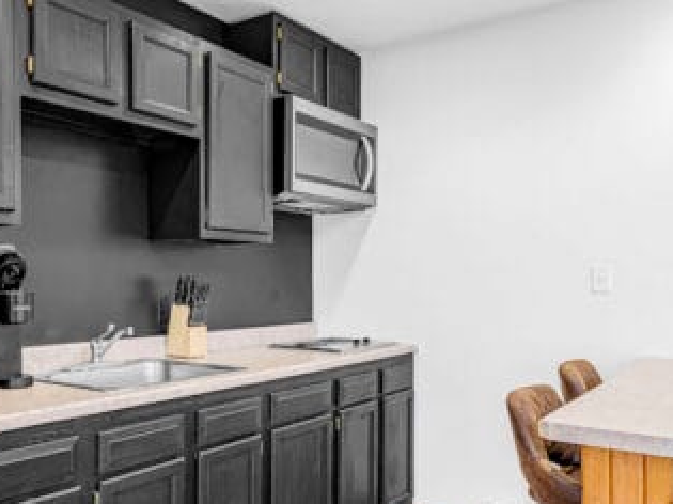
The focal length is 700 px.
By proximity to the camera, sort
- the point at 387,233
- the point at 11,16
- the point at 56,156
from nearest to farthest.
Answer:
the point at 11,16 < the point at 56,156 < the point at 387,233

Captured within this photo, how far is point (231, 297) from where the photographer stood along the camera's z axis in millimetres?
3448

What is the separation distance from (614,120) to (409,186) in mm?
1018

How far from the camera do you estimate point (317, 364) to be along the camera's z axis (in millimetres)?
2907

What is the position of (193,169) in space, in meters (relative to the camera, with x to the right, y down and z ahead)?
(-0.60, -0.33, 2.85)

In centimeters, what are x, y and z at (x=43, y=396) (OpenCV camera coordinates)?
(-86, 42, 195)

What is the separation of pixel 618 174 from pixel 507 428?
1279mm

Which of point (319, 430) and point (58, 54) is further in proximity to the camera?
point (319, 430)

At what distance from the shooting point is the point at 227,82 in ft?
9.67

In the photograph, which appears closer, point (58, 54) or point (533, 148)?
point (58, 54)

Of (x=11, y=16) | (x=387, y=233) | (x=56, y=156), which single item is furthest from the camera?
(x=387, y=233)

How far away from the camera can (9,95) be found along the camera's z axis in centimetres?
209

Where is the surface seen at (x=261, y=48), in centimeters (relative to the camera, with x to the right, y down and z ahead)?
(-37, -95, 333)

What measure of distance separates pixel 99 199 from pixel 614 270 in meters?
2.24

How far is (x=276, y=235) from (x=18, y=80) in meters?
1.84

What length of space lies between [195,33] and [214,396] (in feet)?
5.72

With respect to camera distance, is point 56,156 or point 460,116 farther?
point 460,116

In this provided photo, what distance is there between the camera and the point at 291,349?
11.2 feet

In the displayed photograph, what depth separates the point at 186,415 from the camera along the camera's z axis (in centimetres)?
225

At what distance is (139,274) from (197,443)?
92 cm

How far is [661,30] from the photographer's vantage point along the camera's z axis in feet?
10.4

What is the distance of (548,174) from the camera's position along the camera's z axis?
3401mm

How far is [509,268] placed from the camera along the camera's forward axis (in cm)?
348
